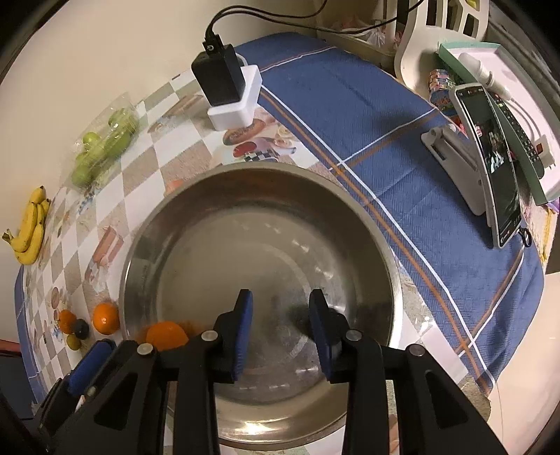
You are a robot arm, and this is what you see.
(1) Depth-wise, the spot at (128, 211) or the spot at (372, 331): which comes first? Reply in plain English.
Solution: I'd say the spot at (372, 331).
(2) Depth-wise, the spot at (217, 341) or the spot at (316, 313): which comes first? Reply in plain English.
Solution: I'd say the spot at (217, 341).
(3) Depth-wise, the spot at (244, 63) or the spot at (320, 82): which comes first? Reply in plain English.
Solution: I'd say the spot at (320, 82).
